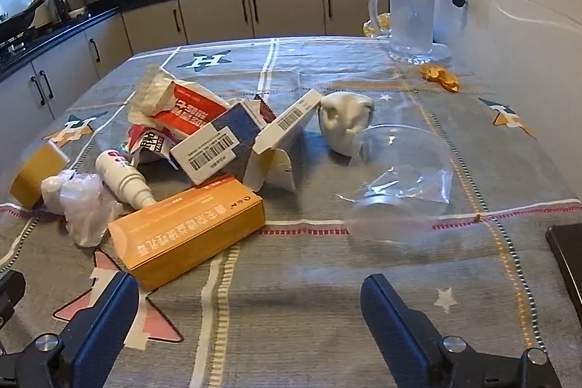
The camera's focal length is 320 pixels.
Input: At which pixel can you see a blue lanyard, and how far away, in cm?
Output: I can't spot any blue lanyard.
Input: Where in the image do you see the table, and how far from the camera (in cm)?
Output: <307, 350>, 16 cm
